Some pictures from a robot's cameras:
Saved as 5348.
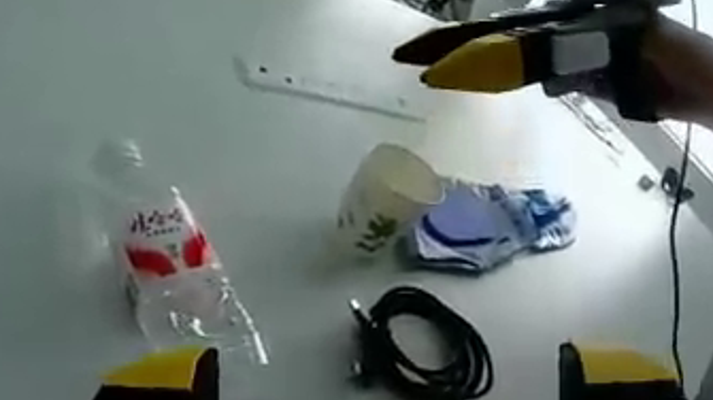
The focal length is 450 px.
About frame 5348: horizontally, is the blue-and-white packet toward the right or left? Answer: right
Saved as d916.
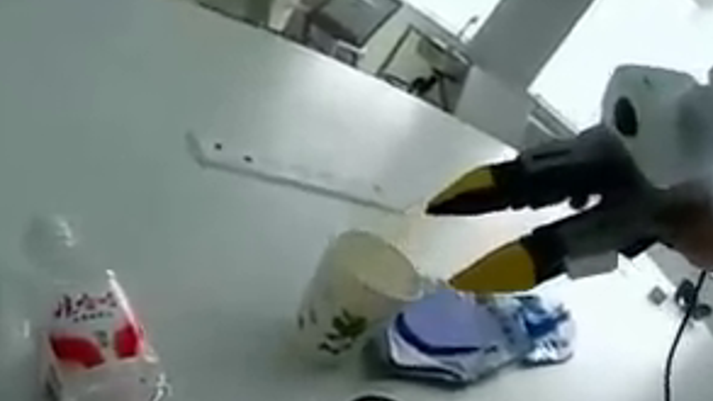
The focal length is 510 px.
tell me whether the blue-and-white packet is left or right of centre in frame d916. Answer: right
